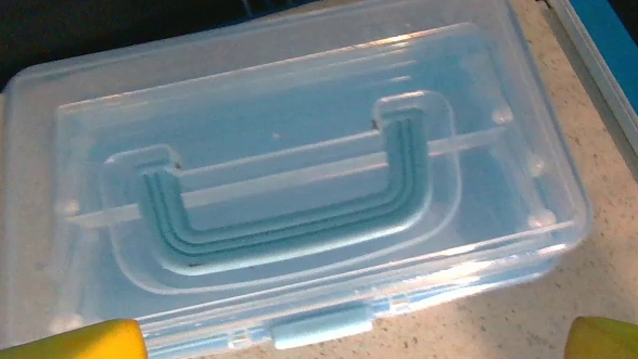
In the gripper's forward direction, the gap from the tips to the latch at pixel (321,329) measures 83 millimetres.
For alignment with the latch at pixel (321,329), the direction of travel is left.
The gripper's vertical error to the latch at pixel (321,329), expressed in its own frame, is 81 millimetres down.
